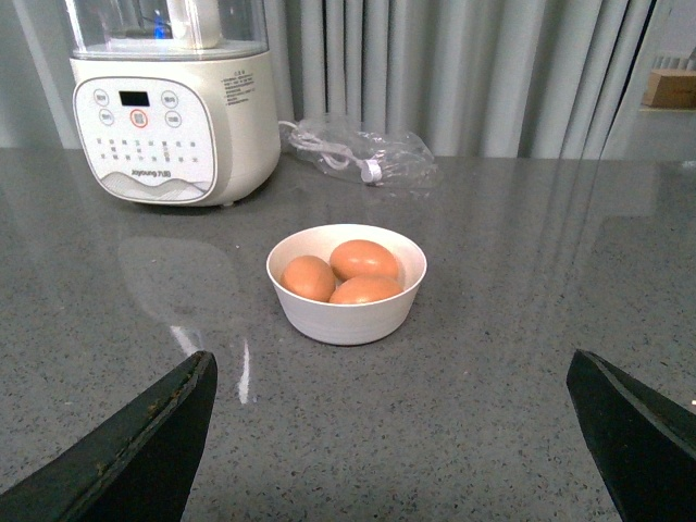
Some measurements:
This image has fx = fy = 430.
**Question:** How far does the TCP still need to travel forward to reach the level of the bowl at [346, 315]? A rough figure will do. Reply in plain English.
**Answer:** About 153 mm.

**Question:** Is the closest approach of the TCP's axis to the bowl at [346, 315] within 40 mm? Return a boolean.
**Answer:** False

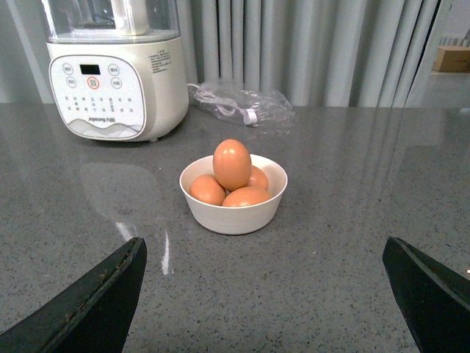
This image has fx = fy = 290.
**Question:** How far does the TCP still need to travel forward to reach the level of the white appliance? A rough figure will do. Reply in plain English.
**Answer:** About 374 mm.

